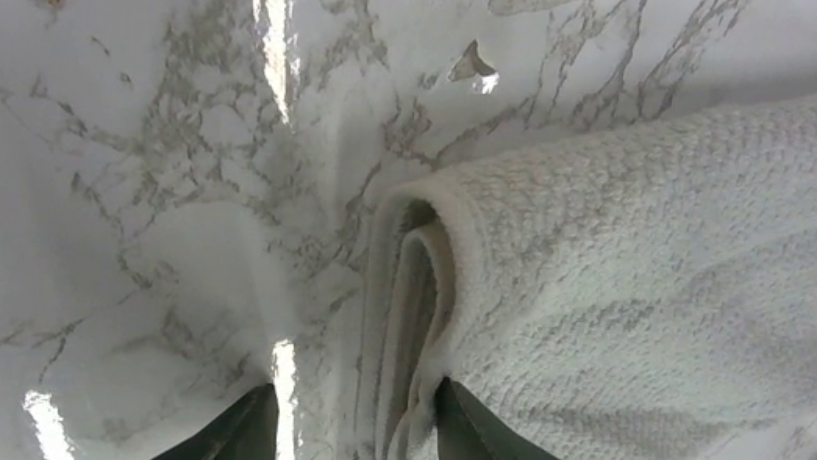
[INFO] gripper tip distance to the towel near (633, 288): 0.08 m
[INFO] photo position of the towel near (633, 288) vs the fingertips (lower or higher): higher
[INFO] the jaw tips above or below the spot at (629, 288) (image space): below
